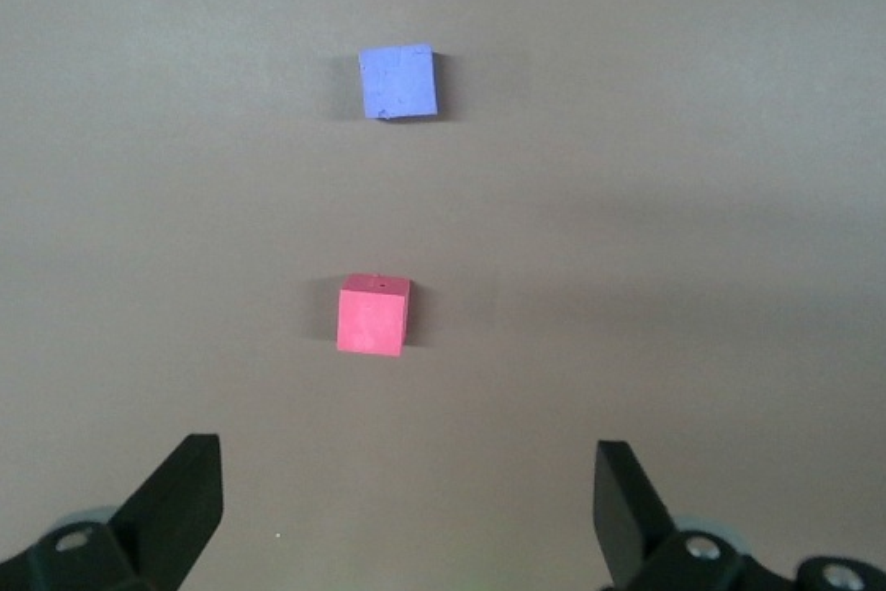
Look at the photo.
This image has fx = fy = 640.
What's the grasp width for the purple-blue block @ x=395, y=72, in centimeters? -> Approx. 6.0 centimeters.
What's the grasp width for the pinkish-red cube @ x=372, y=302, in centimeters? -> Approx. 6.0 centimeters.
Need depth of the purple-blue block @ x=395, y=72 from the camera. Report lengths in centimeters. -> Approx. 54.3 centimeters.
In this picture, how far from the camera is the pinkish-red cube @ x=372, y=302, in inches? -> Approx. 22.9 inches.
